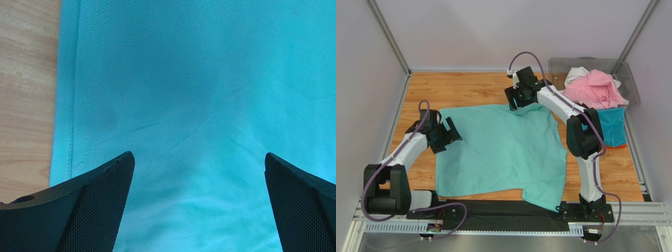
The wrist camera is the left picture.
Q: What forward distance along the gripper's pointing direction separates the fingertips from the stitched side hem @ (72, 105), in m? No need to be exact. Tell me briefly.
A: Around 0.03 m to go.
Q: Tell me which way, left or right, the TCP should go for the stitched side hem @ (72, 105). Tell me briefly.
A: Left, as far as I can tell.
